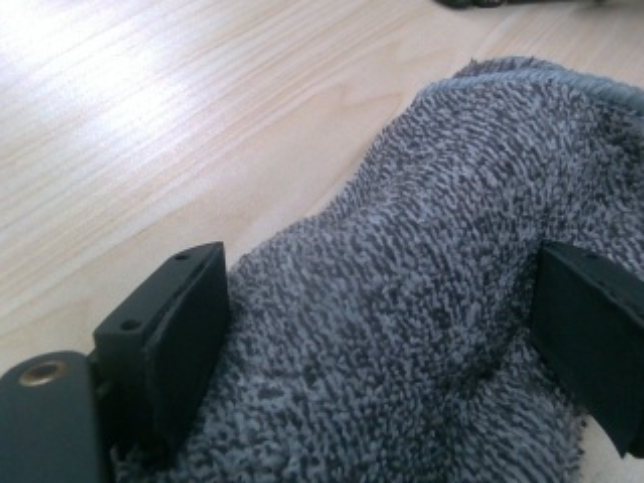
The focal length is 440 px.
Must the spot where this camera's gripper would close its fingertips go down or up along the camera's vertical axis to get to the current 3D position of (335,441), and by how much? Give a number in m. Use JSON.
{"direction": "down", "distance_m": 0.025}

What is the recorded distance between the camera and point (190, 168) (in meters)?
0.16

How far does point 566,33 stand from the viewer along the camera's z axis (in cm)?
19.6

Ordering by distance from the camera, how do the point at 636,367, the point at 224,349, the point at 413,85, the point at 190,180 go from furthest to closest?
the point at 413,85 → the point at 190,180 → the point at 224,349 → the point at 636,367

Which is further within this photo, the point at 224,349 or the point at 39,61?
the point at 39,61

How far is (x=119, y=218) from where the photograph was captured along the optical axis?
0.14m

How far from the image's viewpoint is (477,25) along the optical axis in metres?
0.20

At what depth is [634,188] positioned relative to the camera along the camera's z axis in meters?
0.09

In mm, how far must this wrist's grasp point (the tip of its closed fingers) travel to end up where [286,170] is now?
58

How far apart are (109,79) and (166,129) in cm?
4.3

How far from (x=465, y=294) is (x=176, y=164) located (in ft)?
0.38

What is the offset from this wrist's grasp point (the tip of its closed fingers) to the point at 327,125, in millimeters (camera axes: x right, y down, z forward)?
(-12, -51, 53)

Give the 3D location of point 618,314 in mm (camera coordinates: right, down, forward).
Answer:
(48, 12, 68)

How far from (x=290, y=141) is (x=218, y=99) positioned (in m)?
0.04

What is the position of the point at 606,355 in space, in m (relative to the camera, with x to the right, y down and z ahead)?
(0.047, 0.019, 0.071)

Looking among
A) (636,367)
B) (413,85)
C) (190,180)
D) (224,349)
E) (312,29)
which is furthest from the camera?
(312,29)

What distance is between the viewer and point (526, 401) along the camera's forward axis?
0.08 meters

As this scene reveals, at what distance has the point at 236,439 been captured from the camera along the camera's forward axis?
0.07 metres

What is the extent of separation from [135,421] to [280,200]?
0.301 feet

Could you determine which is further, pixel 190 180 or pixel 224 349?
pixel 190 180

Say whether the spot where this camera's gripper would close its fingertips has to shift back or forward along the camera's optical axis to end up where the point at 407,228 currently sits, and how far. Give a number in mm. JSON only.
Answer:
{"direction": "back", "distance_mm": 30}

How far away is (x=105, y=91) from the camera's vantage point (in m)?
0.18

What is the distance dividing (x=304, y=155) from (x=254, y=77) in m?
0.05

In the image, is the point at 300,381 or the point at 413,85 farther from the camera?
the point at 413,85

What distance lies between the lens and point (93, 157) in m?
0.16

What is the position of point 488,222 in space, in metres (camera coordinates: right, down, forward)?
(0.033, -0.004, 0.085)

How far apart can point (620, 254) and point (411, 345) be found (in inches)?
2.07
